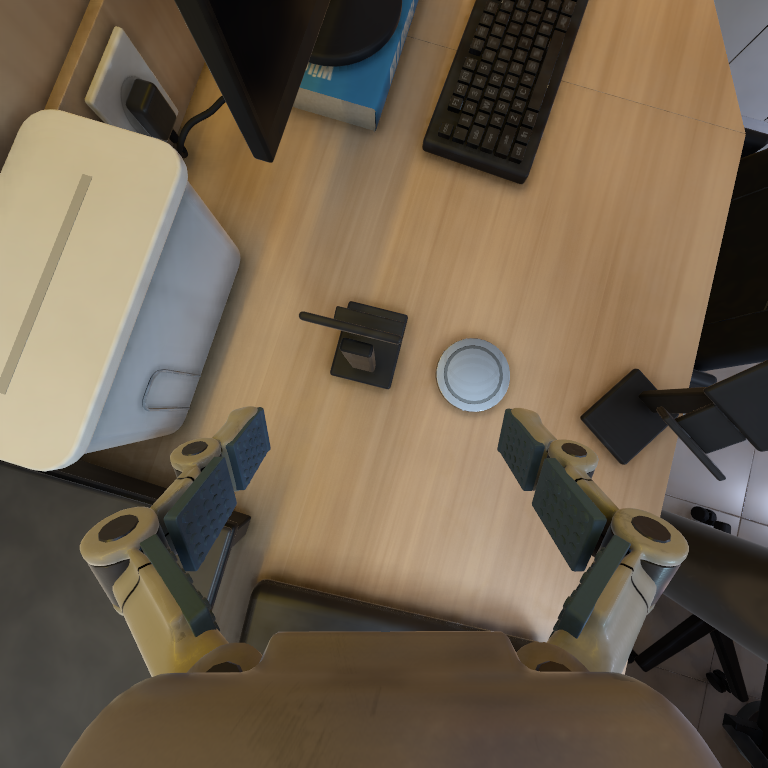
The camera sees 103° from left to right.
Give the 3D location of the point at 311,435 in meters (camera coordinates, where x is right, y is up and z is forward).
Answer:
(-0.087, -0.062, 0.363)

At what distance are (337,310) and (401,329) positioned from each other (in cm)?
6.7

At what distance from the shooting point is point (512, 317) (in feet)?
1.237

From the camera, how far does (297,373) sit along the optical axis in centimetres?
36.9

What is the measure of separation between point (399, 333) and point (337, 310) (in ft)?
0.216

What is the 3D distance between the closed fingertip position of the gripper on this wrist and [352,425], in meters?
0.232

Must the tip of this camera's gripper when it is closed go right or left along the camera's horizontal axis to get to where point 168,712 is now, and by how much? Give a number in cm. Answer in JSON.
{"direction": "left", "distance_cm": 2.6}

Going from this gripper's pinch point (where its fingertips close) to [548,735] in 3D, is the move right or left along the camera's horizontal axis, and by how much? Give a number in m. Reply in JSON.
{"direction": "right", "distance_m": 0.018}

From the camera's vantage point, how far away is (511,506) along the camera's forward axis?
1.180ft

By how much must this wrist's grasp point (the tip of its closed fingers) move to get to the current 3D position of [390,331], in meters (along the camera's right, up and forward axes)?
(0.006, 0.073, 0.163)

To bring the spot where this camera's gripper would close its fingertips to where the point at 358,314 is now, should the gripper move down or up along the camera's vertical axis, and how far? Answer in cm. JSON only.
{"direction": "up", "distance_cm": 8.9}

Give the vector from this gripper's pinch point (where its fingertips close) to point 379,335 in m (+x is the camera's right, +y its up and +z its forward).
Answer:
(-0.003, 0.051, 0.056)

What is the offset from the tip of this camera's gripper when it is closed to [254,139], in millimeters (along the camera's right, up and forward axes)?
(-100, 208, 92)

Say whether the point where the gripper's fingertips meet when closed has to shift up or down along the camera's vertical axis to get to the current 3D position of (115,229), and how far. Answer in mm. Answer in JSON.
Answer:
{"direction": "up", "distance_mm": 141}

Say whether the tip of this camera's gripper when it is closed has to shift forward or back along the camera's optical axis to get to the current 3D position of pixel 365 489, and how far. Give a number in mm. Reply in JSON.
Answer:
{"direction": "forward", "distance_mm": 221}

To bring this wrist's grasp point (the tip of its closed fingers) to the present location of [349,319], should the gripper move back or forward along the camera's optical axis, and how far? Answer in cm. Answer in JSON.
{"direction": "forward", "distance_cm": 16.3}

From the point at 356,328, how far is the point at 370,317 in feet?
0.361

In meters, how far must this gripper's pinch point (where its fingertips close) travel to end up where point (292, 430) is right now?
0.253

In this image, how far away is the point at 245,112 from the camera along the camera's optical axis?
0.685 ft

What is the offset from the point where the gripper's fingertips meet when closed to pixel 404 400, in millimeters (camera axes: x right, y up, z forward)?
(25, 0, 229)
